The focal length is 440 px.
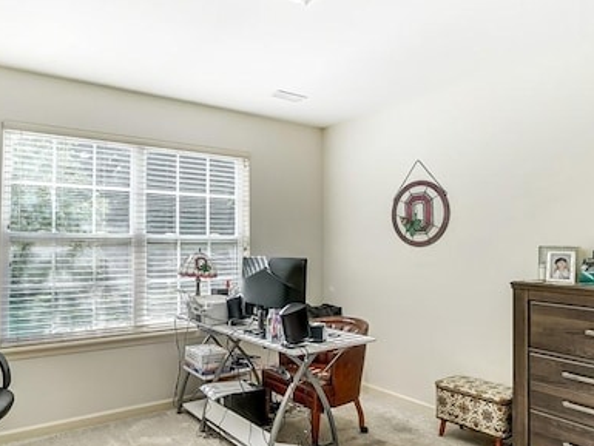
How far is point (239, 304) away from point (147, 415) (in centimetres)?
119

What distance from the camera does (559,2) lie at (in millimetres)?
2448

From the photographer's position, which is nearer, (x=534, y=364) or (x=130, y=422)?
(x=534, y=364)

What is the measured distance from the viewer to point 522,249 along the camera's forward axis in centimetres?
317

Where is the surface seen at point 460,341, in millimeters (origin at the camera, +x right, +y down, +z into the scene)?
(1228, 915, 3447)

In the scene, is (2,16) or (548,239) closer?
(2,16)

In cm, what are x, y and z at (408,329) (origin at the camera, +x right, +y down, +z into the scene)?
(93, 92, 381)

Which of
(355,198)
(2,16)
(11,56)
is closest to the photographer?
(2,16)

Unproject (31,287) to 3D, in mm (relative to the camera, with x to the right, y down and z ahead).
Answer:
(-1899, 463, 2926)

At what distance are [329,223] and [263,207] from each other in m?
0.77

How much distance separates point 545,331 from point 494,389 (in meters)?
0.67

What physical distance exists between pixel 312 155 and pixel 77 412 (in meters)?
3.17

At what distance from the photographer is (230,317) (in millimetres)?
3156

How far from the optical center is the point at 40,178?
3.01m

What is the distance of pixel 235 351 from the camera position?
3.43m

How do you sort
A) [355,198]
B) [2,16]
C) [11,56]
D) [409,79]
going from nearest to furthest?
1. [2,16]
2. [11,56]
3. [409,79]
4. [355,198]

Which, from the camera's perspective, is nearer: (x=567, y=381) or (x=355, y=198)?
(x=567, y=381)

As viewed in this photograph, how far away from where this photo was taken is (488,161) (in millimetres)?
3376

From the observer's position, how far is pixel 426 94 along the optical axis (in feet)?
12.3

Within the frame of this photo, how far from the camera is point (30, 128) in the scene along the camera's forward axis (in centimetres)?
295

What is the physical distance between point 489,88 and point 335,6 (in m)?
1.54

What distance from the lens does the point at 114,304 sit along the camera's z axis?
10.8 ft

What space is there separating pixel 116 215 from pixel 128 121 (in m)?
0.76
